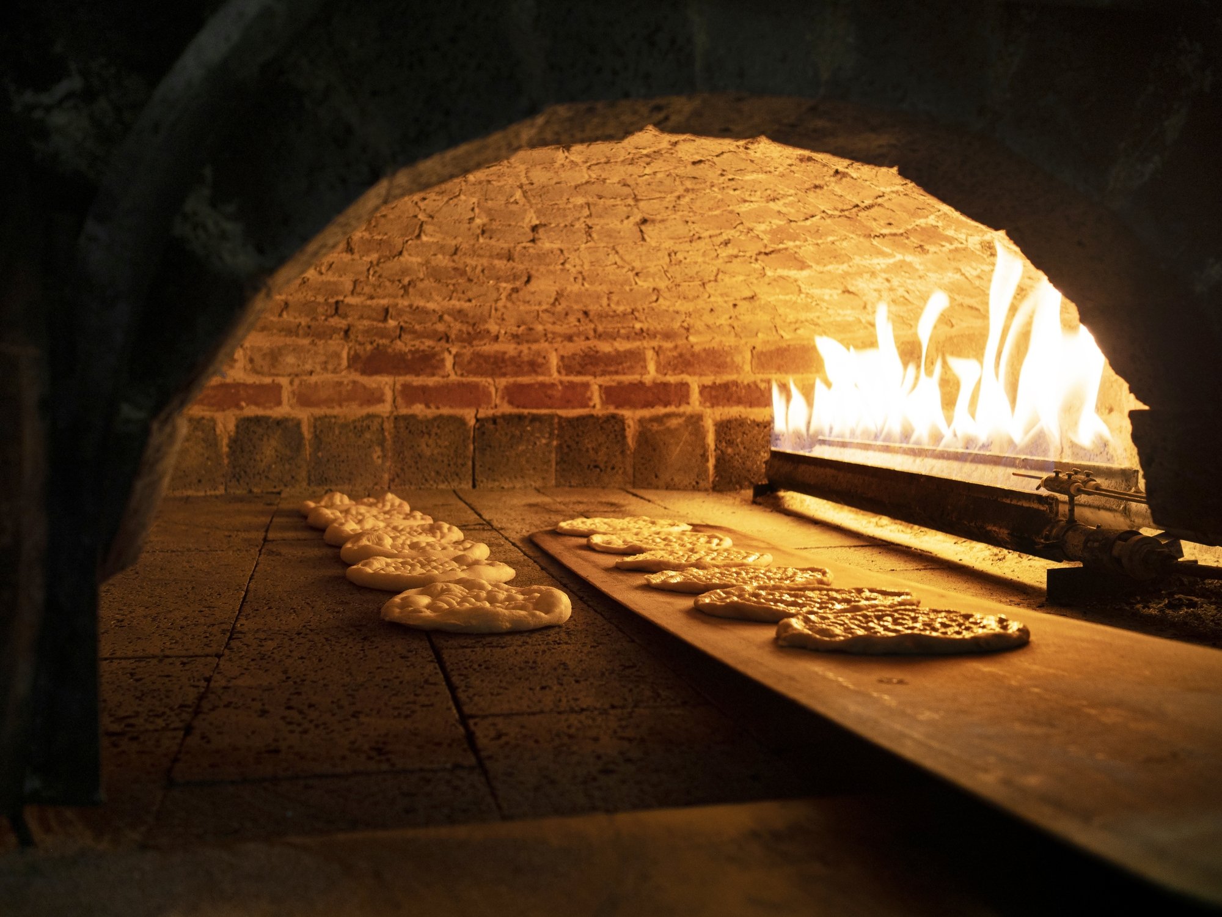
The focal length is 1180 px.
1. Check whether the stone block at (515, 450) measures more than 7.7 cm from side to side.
Yes.
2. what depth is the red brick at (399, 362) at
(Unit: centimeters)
About 259.9 cm.
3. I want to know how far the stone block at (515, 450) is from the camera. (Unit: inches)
About 105.3 in.
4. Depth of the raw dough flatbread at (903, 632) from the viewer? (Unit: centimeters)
About 121.0 cm.
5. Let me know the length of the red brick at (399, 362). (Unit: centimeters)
About 20.7 cm.
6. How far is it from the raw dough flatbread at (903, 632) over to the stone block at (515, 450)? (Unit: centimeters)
About 156.5 cm.
